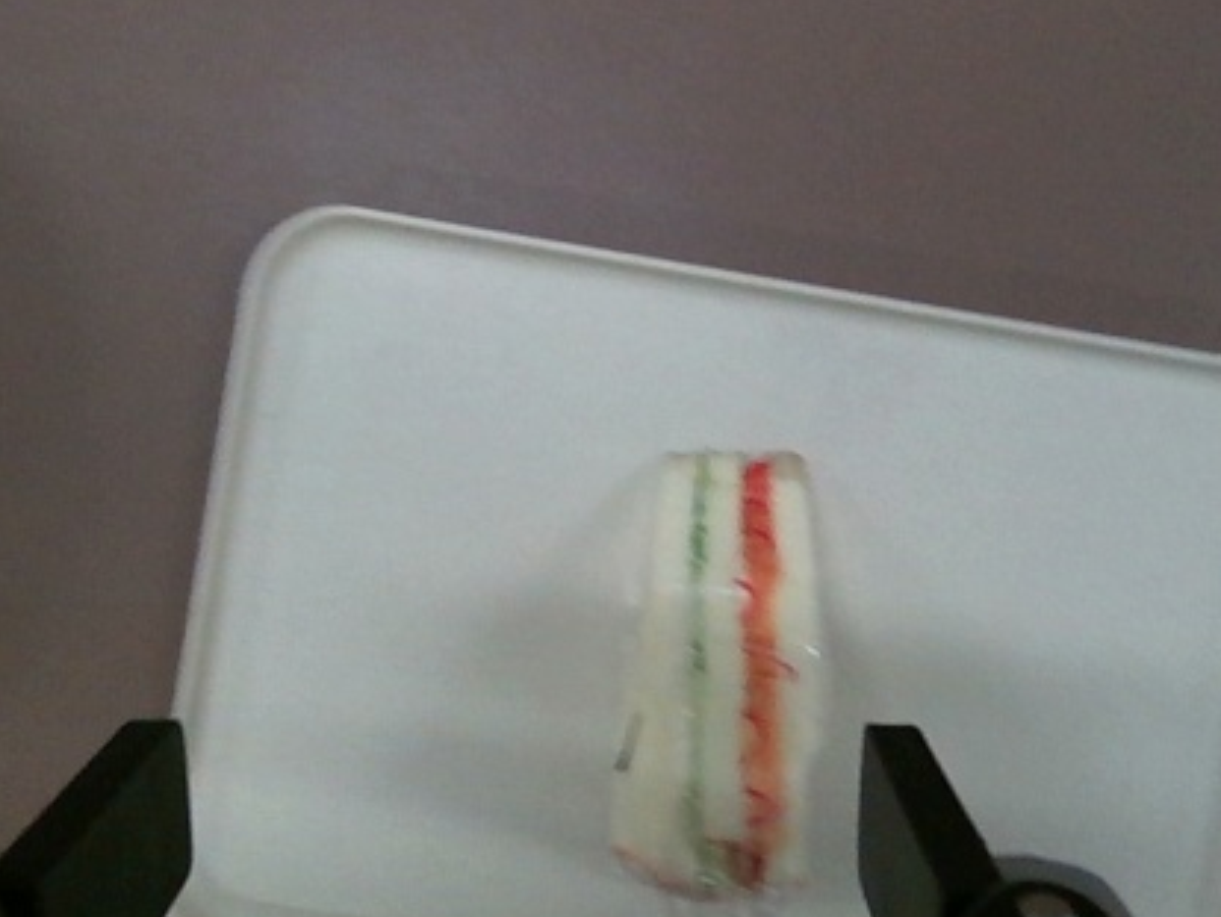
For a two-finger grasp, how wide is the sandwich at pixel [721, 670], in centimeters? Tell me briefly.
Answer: Width-wise, the sandwich at pixel [721, 670] comes in at 5.9 cm.
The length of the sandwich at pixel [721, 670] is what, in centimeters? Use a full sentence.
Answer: The span of the sandwich at pixel [721, 670] along its longest direction is 12.9 cm.
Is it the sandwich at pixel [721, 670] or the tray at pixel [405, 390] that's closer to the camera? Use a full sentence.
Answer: Of the two, the sandwich at pixel [721, 670] and the tray at pixel [405, 390], the one nearest the camera is the sandwich.
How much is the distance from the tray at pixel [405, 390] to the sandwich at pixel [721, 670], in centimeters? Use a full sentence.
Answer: The real-world distance between the tray at pixel [405, 390] and the sandwich at pixel [721, 670] is approximately 14.8 cm.
